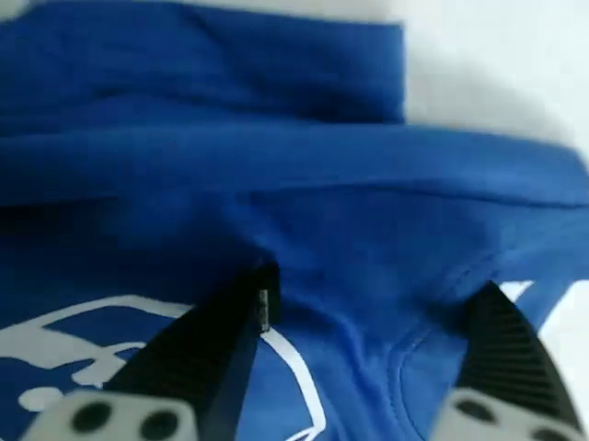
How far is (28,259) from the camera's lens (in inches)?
4.69

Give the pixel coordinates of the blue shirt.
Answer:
[277,184]

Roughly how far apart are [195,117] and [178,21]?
22mm

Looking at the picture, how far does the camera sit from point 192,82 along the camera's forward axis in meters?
0.103

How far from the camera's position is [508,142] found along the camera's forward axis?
106 millimetres

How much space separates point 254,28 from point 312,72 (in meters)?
0.017

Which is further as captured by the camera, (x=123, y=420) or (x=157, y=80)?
(x=157, y=80)

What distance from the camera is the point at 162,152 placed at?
0.105 m

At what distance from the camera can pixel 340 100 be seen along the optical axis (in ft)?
0.346

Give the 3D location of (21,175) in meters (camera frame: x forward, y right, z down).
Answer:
(0.108, -0.073, -0.012)

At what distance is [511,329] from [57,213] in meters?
0.121

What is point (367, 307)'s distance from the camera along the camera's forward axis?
0.127m

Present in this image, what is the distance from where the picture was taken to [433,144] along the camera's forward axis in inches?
4.15

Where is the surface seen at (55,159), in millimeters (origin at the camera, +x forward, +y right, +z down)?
(107, -63, -16)

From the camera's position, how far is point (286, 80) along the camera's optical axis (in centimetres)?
10.3

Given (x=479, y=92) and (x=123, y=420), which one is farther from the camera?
(x=479, y=92)
